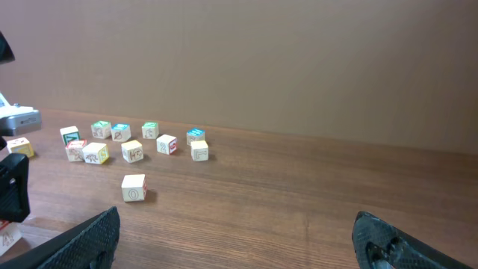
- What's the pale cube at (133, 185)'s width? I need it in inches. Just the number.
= 1.4
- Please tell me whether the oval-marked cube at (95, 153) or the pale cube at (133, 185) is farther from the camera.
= oval-marked cube
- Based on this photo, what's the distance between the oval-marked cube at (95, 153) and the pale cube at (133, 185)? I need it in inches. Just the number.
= 5.7
